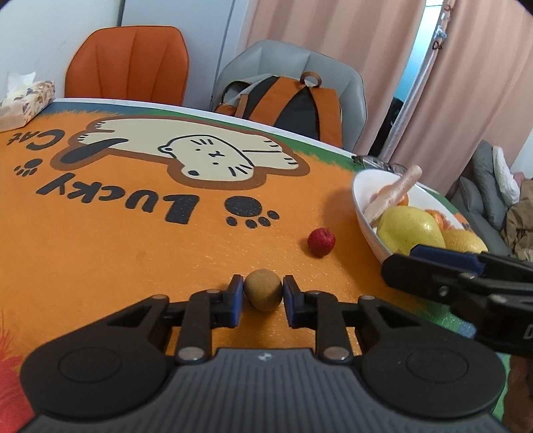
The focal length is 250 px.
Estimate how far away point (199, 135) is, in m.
0.329
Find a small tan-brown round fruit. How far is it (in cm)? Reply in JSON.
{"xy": [263, 289], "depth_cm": 14.0}
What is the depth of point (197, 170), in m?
0.264
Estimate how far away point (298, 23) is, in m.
1.013
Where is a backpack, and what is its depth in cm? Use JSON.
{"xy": [283, 103], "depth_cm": 60.7}
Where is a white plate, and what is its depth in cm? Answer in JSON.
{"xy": [369, 181], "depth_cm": 28.0}
